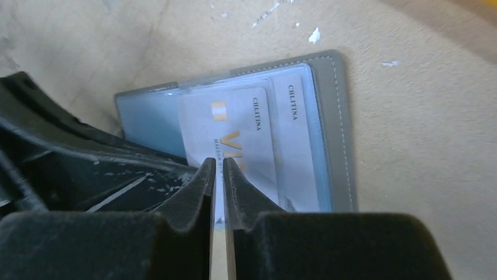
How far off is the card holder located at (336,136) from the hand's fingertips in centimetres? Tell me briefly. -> Looks like 6.2 centimeters.
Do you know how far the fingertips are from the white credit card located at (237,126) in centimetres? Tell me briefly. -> Approximately 2.5 centimeters.
